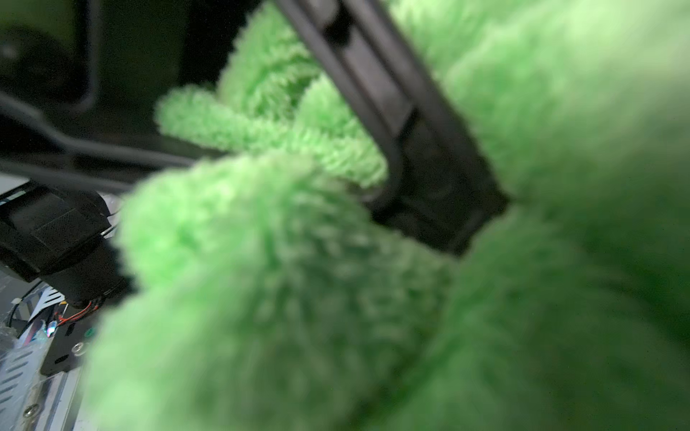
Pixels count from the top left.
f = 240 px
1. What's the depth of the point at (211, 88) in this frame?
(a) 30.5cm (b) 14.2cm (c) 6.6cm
(c) 6.6cm
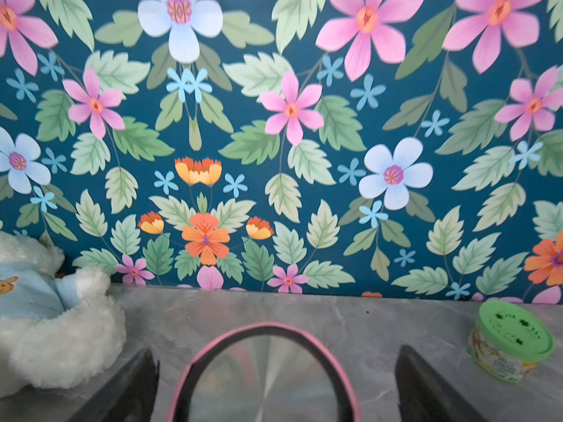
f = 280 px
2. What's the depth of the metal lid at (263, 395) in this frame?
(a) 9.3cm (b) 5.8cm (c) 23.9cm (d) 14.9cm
(a) 9.3cm
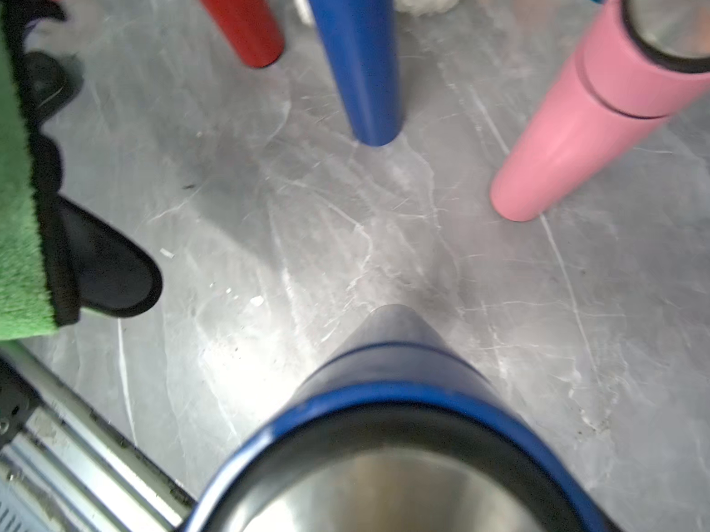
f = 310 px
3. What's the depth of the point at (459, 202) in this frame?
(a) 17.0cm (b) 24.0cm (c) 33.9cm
(c) 33.9cm
